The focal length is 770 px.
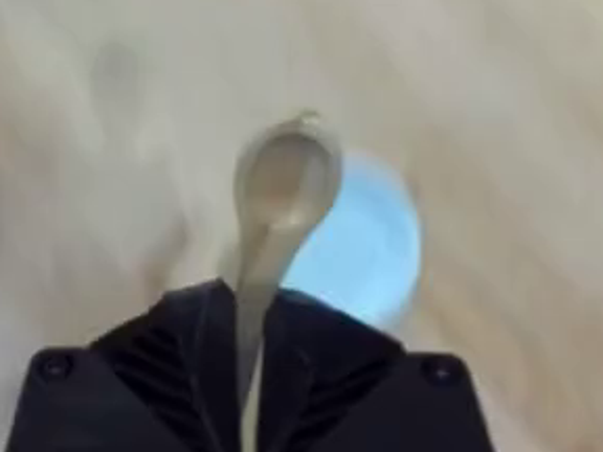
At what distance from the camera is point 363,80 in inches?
15.15

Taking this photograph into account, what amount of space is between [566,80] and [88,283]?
0.265m

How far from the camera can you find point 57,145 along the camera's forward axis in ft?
1.124

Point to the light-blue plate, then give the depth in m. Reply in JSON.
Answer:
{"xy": [386, 233], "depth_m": 0.370}

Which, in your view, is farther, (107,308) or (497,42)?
(497,42)

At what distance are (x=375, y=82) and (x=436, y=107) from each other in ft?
0.110

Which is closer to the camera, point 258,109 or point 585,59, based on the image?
point 258,109

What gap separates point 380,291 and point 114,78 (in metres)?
0.159

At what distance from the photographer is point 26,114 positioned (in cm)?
34.1

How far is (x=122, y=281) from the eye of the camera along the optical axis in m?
0.342

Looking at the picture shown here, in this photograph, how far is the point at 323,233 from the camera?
0.364 metres

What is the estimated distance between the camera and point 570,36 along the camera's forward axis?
41.9 cm

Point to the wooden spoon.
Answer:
[275,204]

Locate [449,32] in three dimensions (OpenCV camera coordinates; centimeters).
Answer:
(7.4, -9.8, 40.0)

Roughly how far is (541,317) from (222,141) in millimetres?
181

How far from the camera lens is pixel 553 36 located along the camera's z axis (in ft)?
1.365

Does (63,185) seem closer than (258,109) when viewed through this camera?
Yes

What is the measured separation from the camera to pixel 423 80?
393 millimetres

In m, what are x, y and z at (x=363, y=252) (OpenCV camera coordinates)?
(0.029, 0.013, 0.368)
